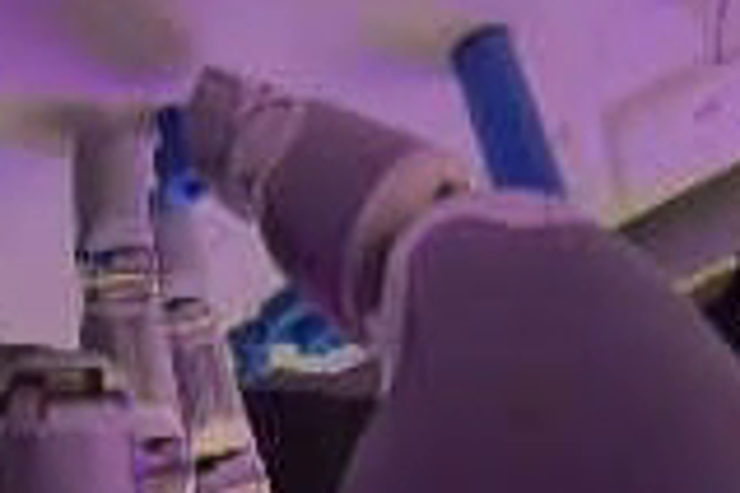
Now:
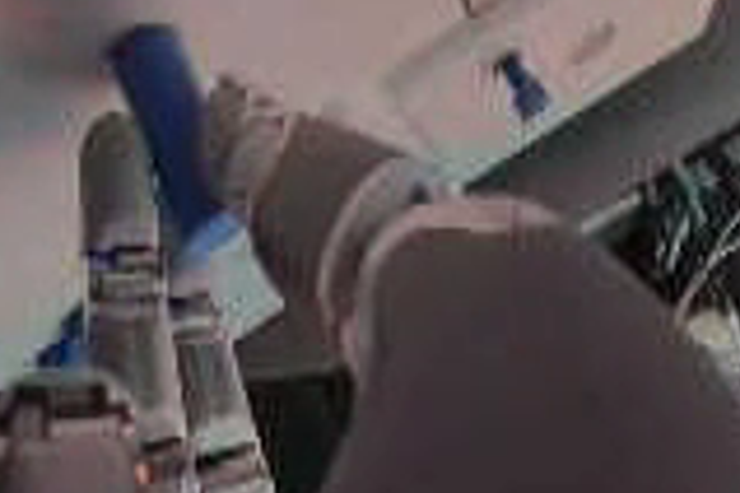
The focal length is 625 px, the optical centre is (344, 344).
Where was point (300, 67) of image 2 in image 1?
[557, 91]
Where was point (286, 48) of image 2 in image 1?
[554, 72]
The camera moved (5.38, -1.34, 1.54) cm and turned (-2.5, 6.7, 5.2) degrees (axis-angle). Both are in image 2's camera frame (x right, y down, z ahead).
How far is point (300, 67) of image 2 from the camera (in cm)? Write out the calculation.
In image 1: (557, 91)
Lens distortion: too large to triangulate
Estimated depth ≈ 18.1 cm
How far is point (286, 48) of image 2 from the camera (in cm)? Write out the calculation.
In image 1: (554, 72)
Lens distortion: too large to triangulate
Estimated depth ≈ 17.0 cm
